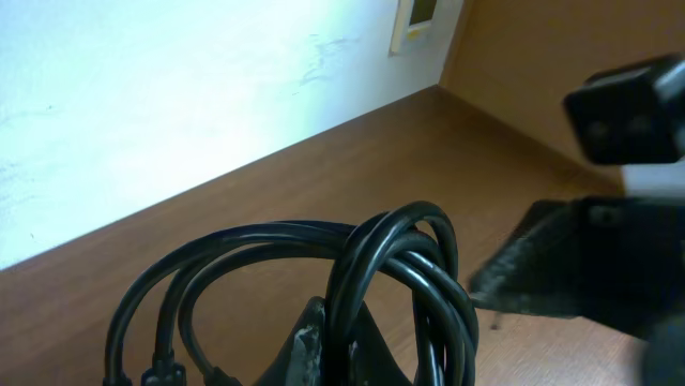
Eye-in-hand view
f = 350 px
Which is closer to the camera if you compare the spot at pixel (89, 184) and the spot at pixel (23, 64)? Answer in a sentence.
The nearer one is the spot at pixel (23, 64).
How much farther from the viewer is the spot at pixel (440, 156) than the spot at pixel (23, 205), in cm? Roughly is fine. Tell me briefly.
Approximately 30 cm.
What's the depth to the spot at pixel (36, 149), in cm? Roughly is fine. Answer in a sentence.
The spot at pixel (36, 149) sits about 41 cm away.
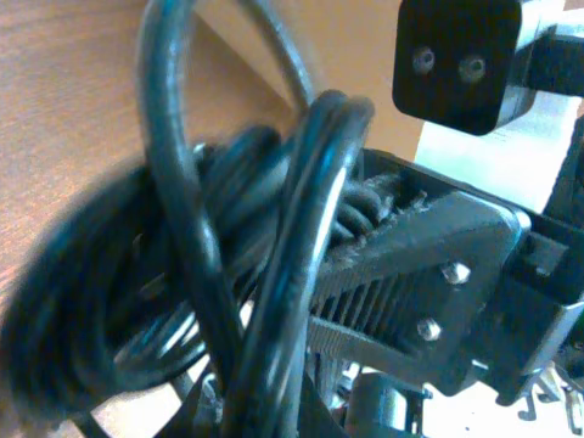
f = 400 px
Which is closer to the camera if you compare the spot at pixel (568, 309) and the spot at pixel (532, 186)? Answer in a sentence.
The nearer one is the spot at pixel (568, 309).
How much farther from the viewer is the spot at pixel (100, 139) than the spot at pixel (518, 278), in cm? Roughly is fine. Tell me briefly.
Approximately 39 cm.
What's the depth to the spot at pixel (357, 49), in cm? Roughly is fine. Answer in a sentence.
The spot at pixel (357, 49) sits about 76 cm away.
